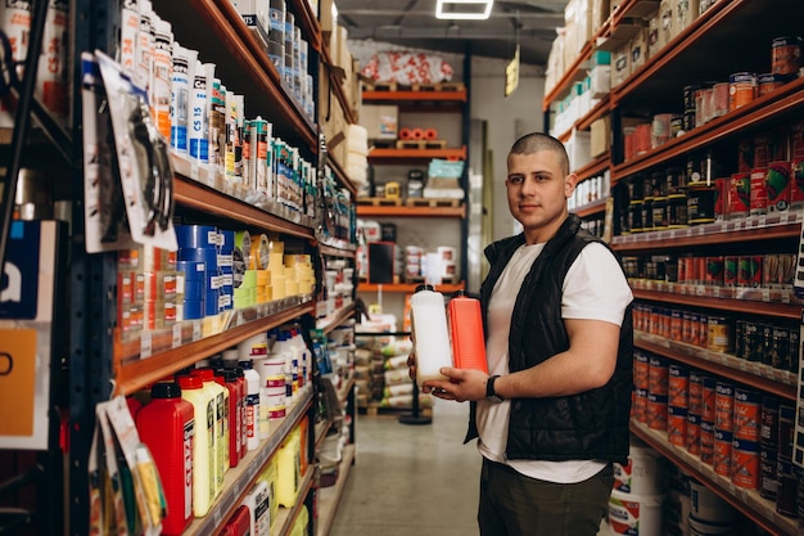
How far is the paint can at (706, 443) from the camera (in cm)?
300.0
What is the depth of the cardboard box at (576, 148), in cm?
524.2
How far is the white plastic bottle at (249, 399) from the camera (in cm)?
223.4
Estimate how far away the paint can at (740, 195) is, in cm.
271.3
